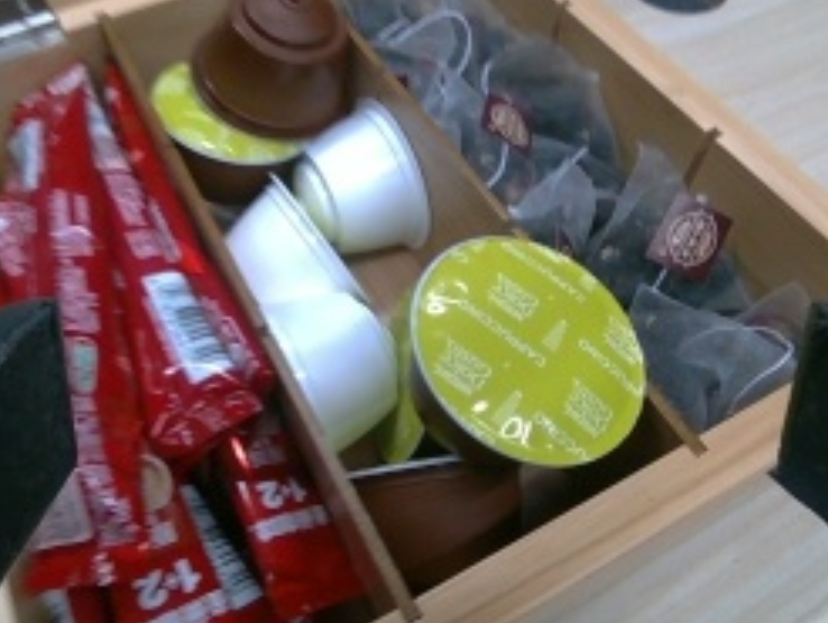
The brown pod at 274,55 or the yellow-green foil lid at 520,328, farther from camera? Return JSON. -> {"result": "brown pod"}
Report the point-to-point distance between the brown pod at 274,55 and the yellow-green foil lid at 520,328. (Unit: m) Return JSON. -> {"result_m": 0.114}
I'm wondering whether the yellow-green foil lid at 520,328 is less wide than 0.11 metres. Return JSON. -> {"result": true}
